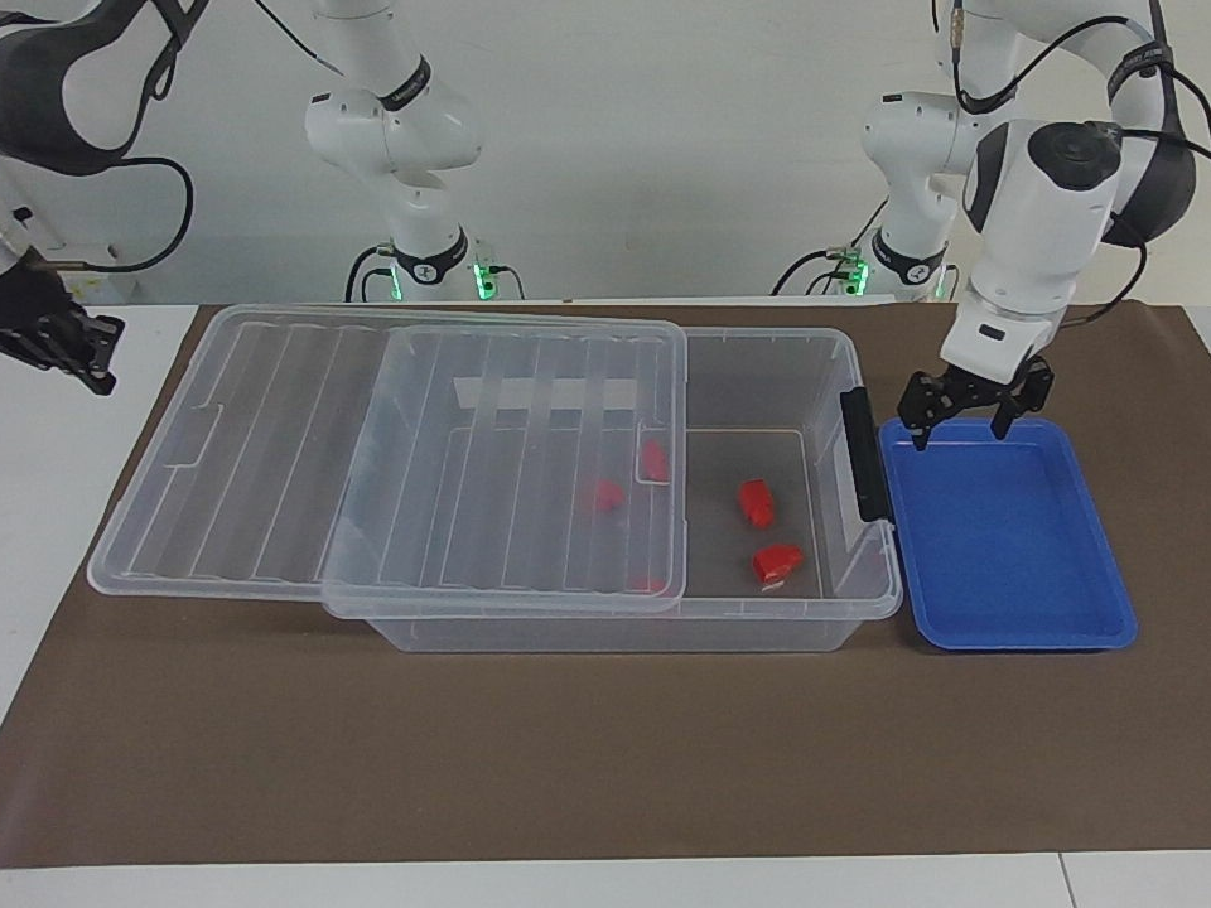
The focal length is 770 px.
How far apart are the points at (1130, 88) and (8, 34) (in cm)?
88.6
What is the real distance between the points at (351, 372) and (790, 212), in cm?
126.0
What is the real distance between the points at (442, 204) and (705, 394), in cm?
51.4
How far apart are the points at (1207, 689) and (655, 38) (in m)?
1.414
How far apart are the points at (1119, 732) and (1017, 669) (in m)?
0.121
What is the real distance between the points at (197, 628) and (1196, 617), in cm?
120.7
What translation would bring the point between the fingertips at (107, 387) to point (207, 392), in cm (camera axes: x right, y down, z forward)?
3.4, -0.4, 11.0
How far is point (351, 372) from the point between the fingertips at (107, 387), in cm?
23.3
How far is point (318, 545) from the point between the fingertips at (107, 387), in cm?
26.4
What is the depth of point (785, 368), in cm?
117.3
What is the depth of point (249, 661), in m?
0.896
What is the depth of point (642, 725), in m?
0.862
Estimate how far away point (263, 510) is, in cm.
79.9
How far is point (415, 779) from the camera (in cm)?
82.4
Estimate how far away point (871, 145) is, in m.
1.140
